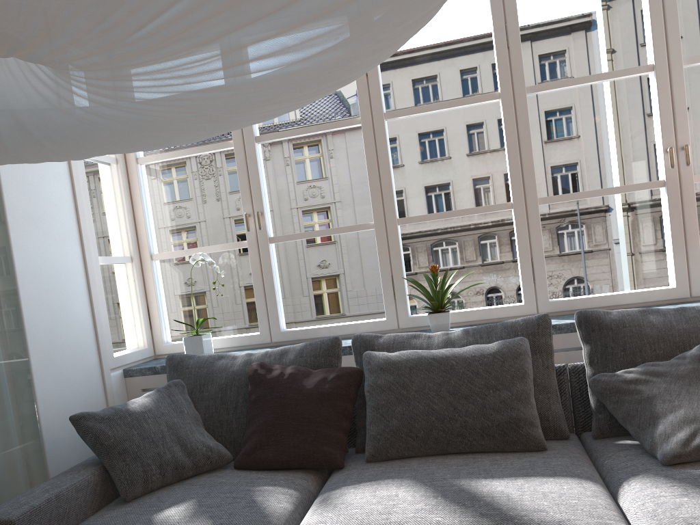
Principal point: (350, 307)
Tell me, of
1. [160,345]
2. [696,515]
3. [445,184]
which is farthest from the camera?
[445,184]

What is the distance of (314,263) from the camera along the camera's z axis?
60978 millimetres

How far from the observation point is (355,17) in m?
0.78

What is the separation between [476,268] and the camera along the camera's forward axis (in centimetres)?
5677

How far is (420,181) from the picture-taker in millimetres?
58111

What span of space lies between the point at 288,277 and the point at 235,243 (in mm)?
58762

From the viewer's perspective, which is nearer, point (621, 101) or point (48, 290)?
point (48, 290)

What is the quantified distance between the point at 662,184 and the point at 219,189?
62.3m

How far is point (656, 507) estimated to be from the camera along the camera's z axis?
1.63m

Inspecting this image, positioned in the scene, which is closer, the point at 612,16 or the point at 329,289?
the point at 612,16

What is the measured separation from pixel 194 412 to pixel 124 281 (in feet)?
120

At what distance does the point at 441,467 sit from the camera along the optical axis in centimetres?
209

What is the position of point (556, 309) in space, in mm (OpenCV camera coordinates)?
(1002, 7, 2939)

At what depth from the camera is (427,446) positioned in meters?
2.21

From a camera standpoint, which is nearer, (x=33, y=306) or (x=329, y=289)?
(x=33, y=306)

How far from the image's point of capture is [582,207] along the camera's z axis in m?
52.2

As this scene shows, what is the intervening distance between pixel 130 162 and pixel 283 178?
5909 centimetres

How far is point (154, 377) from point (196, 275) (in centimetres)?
6227

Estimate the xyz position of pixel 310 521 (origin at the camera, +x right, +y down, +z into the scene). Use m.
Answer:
(-0.12, 0.65, 1.84)

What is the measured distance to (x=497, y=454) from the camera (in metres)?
2.16

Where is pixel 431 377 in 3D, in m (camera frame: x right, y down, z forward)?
(0.31, 0.26, 2.29)

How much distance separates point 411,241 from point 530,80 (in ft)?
58.2

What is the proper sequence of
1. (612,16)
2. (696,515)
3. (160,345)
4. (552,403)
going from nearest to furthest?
(696,515)
(552,403)
(160,345)
(612,16)
